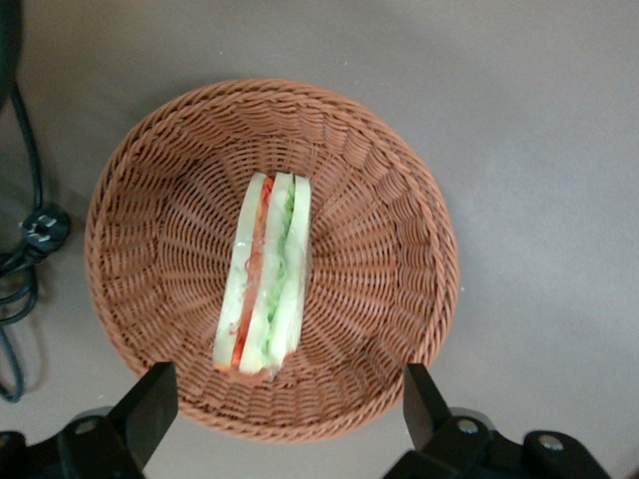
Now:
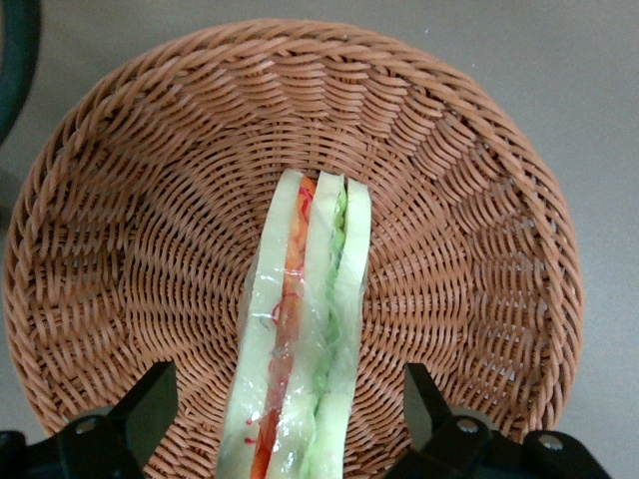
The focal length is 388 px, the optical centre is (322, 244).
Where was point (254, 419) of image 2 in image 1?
[234, 321]
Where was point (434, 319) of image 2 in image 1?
[371, 267]
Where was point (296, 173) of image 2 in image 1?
[261, 175]
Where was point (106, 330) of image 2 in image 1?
[151, 293]
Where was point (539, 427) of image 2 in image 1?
[438, 332]
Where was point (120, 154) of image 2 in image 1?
[147, 174]
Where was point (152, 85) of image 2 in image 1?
[162, 130]
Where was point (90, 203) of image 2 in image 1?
[132, 208]
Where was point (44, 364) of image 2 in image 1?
[115, 315]
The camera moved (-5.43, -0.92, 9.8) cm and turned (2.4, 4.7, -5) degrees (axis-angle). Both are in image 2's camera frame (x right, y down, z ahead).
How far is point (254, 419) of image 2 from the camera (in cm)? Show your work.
Same point in image 1: (234, 321)
Lens distortion: small
With the camera's turn undone = (234, 321) rotated by (-2.4, -4.7, 5) degrees = (192, 330)
Shift in y = 330 - 419 = -89 px
Pixels from centre = 330 - 244 = 86 px
Depth = (focal length * move down - pixels from centre * move ahead) / shift = (388 * (-0.92) - 86 * 9.8) / (-89) = (-356.96 - 842.8) / (-89) = -1199.76 / (-89) = 13.5 cm
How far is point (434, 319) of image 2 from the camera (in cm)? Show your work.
Same point in image 1: (371, 267)
Lens distortion: small
With the camera's turn undone = (371, 267) rotated by (-2.4, -4.7, 5) degrees = (336, 286)
Shift in x = 336 - 434 = -98 px
Pixels from centre = 336 - 322 = 14 px
Depth = (focal length * move right - pixels from centre * move ahead) / shift = (388 * (-5.43) - 14 * 9.8) / (-98) = (-2106.84 - 137.2) / (-98) = -2244.04 / (-98) = 22.9 cm
